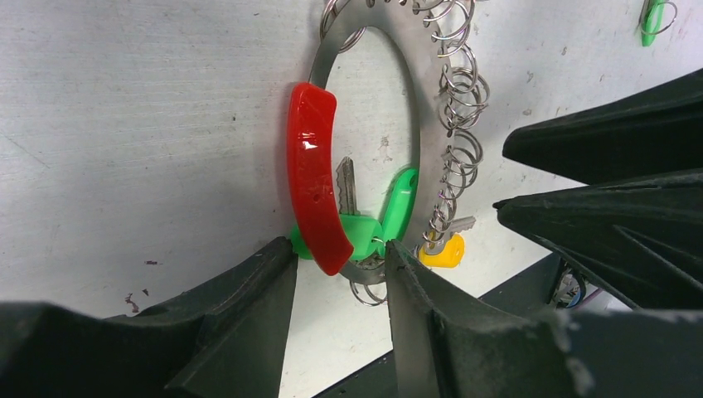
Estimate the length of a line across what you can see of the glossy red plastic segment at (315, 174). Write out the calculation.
Physical span ≈ 7.8 cm
Edges: (305, 82), (327, 274)
Apparent span = √((327 − 305)² + (274 − 82)²) = 193 px
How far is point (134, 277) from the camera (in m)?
0.119
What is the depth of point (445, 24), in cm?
15.7
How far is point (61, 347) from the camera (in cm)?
3.6
